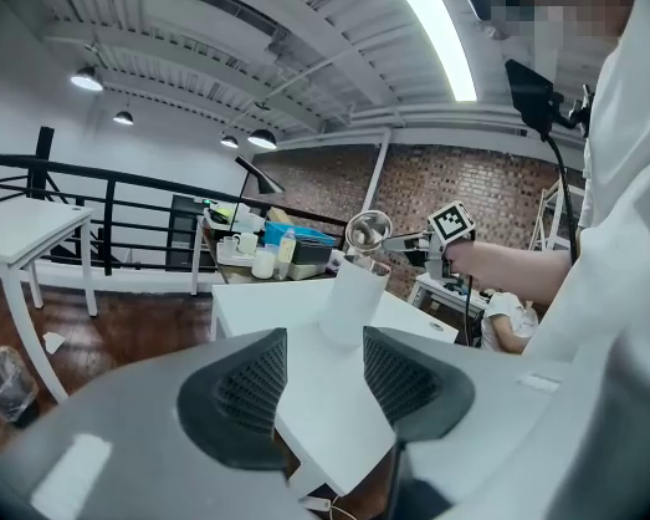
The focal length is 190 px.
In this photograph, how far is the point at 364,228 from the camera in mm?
534

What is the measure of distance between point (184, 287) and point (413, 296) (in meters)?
2.162

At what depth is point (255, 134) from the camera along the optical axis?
2660mm

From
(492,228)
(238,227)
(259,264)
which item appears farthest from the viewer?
(492,228)

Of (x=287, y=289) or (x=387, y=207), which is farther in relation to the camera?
(x=387, y=207)

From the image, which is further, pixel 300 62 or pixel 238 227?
pixel 300 62

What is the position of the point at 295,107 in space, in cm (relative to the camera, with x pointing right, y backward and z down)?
(-62.3, -309.0, -311.8)

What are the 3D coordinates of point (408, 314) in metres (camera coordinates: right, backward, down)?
(0.374, -0.806, 0.251)

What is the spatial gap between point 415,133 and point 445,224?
282.7 cm

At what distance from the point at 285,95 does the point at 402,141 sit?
2513mm

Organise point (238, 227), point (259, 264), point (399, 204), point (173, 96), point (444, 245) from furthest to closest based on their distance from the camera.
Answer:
point (173, 96) → point (399, 204) → point (238, 227) → point (259, 264) → point (444, 245)

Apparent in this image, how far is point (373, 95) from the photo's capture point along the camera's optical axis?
1845 millimetres

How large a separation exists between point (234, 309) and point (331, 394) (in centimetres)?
33.8

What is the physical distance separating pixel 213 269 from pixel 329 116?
3789 mm

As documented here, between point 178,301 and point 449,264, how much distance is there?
1.964 metres

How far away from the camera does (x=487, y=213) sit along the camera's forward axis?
1.705m

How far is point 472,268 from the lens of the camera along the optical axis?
346 mm

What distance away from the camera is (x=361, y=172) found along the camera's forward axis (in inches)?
118.05

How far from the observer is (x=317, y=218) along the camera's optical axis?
2.467m

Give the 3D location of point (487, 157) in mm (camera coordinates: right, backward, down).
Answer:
(1982, -1624, -1176)

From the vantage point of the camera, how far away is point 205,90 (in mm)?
2941

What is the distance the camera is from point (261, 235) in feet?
4.545

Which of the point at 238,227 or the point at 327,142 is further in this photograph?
the point at 327,142
